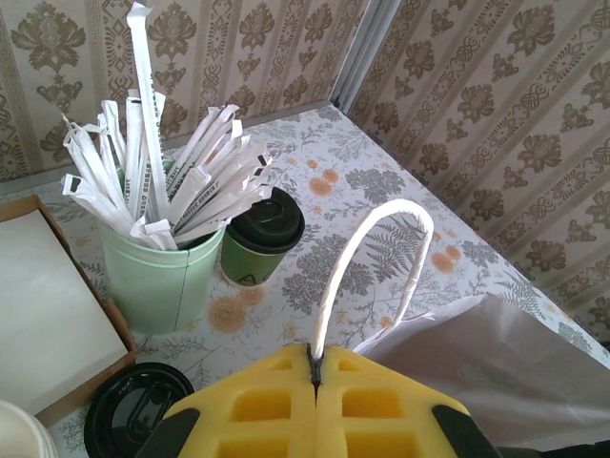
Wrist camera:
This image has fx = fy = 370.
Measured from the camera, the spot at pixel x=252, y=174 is 0.283 meters away.
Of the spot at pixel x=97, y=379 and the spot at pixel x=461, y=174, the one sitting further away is the spot at pixel x=461, y=174.
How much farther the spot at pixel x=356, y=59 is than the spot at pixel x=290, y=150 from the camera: 0.119 meters.
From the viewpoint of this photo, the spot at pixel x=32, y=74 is 0.401 meters away.
